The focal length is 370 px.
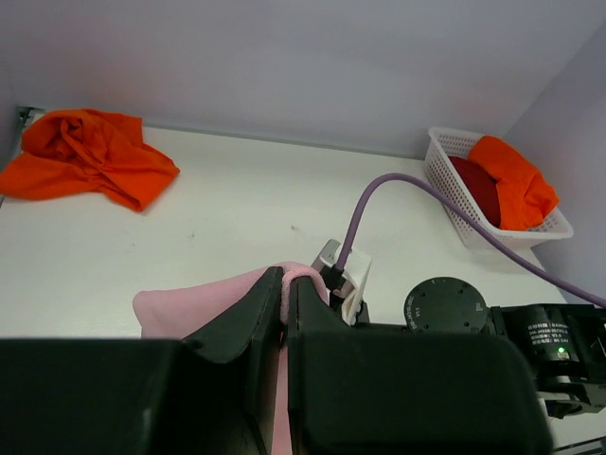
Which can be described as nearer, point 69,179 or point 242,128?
point 69,179

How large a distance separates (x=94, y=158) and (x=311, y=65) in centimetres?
45.5

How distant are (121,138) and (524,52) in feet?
2.909

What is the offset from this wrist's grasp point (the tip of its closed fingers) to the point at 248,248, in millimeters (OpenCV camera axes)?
(-84, 11, 504)

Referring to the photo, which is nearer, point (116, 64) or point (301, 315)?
point (301, 315)

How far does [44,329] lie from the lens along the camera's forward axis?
0.477 metres

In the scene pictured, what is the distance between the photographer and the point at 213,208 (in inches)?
27.03

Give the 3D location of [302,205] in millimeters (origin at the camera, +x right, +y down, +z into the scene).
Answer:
(7, -57, 762)

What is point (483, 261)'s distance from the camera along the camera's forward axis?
82.0cm

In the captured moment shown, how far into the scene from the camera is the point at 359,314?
34.9 cm

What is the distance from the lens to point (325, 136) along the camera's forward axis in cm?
91.8

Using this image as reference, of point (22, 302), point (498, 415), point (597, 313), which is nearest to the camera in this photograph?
point (498, 415)

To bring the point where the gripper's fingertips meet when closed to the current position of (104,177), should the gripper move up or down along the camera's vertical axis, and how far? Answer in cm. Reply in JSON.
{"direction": "up", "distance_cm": 11.0}

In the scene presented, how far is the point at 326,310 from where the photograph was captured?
97 mm

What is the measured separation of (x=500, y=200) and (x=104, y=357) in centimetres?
94.4

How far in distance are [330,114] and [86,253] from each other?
0.591 metres

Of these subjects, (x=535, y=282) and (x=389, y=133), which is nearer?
(x=535, y=282)

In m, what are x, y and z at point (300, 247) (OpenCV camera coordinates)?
(0.002, 0.027, 0.690)

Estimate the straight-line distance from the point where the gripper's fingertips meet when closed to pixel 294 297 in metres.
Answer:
0.040

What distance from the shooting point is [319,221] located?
2.451 feet

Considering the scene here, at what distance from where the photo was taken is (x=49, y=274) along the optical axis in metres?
0.523

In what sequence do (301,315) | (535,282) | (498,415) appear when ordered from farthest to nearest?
(535,282) → (301,315) → (498,415)

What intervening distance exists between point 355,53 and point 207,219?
1.498 ft

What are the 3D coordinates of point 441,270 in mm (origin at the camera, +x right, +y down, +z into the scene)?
(295, 77, 763)

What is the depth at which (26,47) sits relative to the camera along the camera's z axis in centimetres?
63.8

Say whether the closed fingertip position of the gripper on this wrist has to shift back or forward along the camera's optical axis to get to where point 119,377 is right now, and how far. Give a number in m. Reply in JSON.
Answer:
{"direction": "back", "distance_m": 0.114}

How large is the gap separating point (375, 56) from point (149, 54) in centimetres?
45.2
